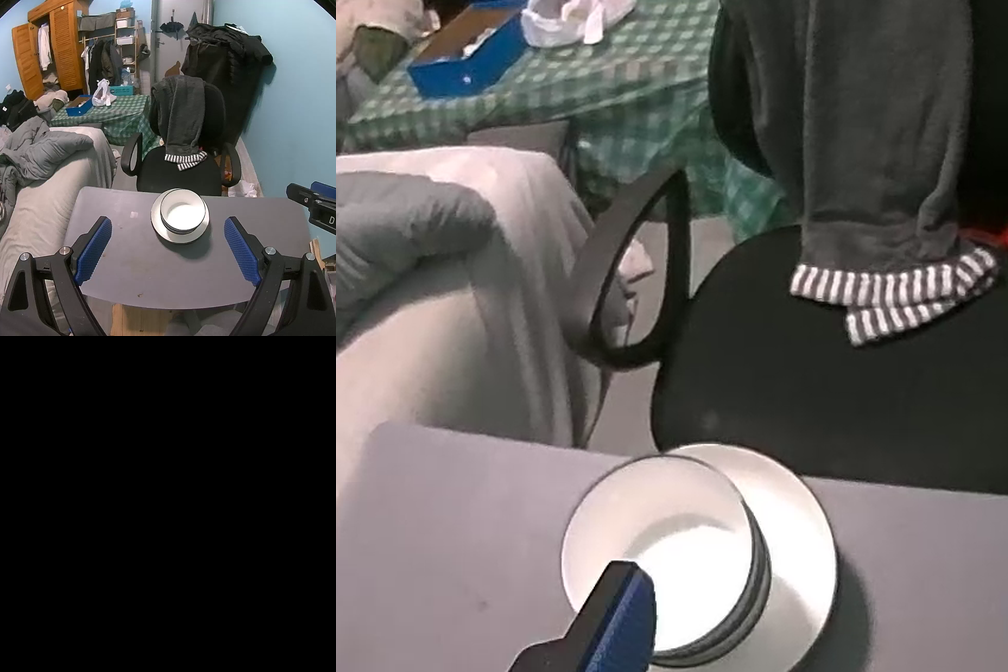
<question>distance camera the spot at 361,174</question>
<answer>I'd say 123 centimeters.</answer>
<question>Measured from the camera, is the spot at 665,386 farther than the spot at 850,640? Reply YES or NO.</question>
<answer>YES.</answer>
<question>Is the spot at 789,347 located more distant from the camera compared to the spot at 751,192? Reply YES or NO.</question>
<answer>NO.</answer>
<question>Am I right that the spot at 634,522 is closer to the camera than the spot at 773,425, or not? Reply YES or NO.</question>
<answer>YES.</answer>
